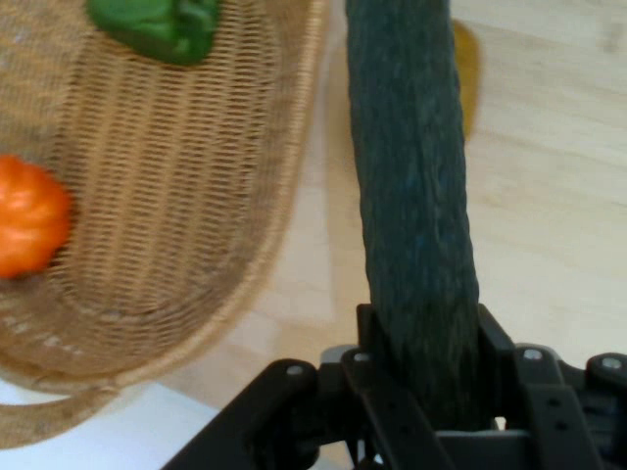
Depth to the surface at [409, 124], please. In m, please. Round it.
about 0.15 meters
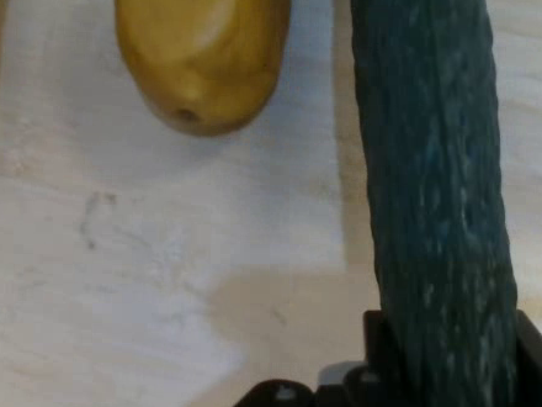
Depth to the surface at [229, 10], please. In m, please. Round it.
about 0.24 meters
